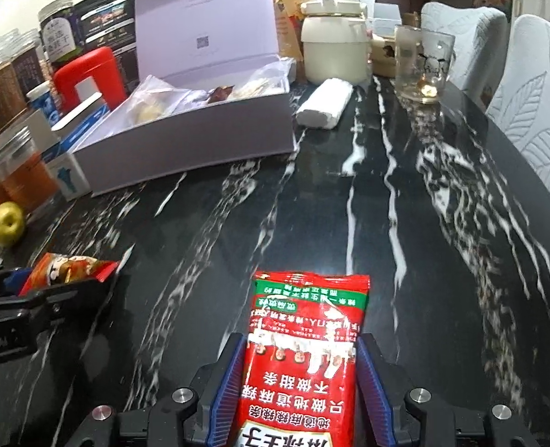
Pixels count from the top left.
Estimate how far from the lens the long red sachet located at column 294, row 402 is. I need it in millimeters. 92 mm
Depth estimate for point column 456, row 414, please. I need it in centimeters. 5.6 cm
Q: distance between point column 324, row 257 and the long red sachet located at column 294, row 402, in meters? 0.088 m
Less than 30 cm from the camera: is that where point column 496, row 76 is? no
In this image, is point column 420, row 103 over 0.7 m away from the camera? no
